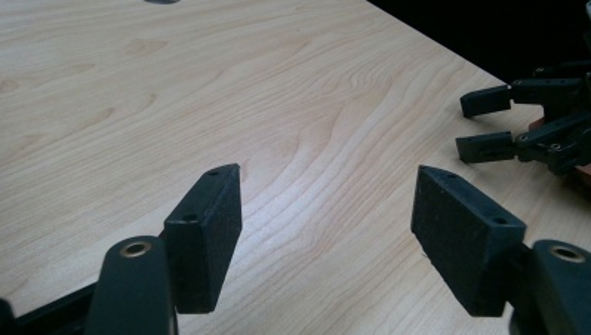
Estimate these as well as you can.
The actual distance between the surface at 234,144 and the surface at 508,162 is close to 24 centimeters.
In this image, the depth of the surface at 350,137 is roughly 26 centimeters.
Given the surface at 299,263 and the surface at 480,289, the farther one from the lens is the surface at 299,263.
Along the camera's viewing axis, the surface at 507,227 is 7 centimeters out.
As far as I can tell, the surface at 234,144 is 24 centimeters from the camera.
Along the camera's viewing axis, the surface at 486,245 is 7 centimeters out.
